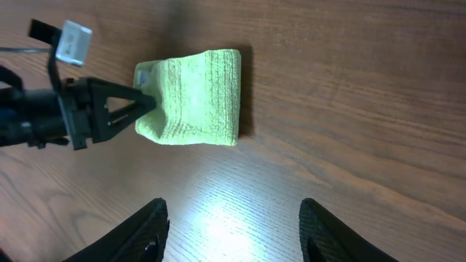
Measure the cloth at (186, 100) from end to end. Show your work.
Real size ≈ 10.8 cm
Opposite edges: (186, 144), (187, 57)
Size in pixels = √((187 − 186)² + (144 − 57)²) = 87 px
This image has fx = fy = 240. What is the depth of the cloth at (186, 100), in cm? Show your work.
Distance from the camera = focal length × real size ÷ size in pixels = 240 × 10.8 ÷ 87 = 29.8 cm
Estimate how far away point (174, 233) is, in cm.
32.7
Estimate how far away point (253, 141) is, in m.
0.291
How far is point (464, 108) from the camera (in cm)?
21.3
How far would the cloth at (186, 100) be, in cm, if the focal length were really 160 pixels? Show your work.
Distance from the camera = focal length × real size ÷ size in pixels = 160 × 10.8 ÷ 87 = 19.9 cm
